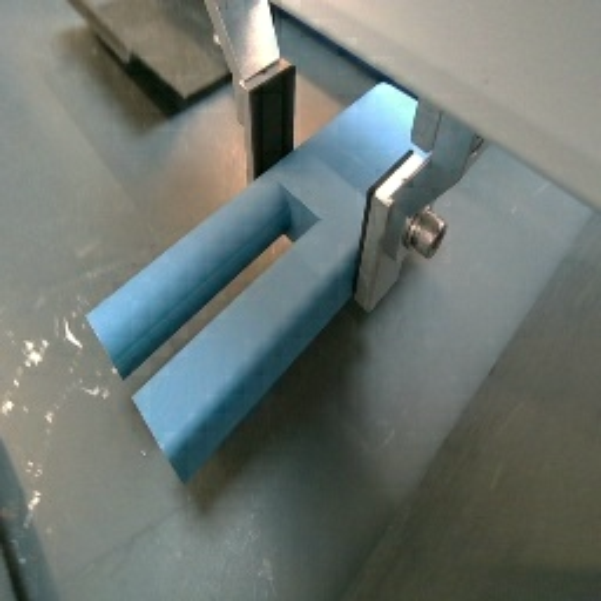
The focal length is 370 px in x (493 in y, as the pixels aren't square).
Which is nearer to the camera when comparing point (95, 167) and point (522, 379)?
point (522, 379)

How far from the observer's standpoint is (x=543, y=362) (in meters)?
0.136

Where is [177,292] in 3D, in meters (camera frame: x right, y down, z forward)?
(-0.039, -0.003, 0.122)

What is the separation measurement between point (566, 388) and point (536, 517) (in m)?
0.042

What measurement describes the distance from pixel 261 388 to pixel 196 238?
1.83 inches

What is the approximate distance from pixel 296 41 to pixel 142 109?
0.122m

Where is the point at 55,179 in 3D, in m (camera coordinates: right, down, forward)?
(-0.132, -0.051, 0.202)

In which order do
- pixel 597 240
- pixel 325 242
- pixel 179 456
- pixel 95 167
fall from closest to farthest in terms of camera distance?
pixel 179 456, pixel 325 242, pixel 597 240, pixel 95 167

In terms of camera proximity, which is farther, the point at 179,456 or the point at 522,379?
the point at 522,379

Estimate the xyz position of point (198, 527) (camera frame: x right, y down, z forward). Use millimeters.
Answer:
(-33, 58, 127)

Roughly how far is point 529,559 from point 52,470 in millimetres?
153

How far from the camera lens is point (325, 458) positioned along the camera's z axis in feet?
0.456

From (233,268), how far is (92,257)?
3.53 inches

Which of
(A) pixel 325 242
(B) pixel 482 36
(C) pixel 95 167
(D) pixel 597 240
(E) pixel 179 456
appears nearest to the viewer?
(B) pixel 482 36

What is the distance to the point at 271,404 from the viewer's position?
14.8 cm

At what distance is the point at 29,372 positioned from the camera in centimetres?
15.0

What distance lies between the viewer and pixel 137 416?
0.144 m

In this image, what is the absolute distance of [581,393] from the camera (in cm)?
11.7

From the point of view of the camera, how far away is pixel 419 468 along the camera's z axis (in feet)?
0.455

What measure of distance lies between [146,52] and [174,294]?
0.190 m

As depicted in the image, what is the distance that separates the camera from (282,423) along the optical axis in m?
0.145

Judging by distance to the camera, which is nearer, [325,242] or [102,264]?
[325,242]

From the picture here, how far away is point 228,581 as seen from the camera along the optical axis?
0.120 m
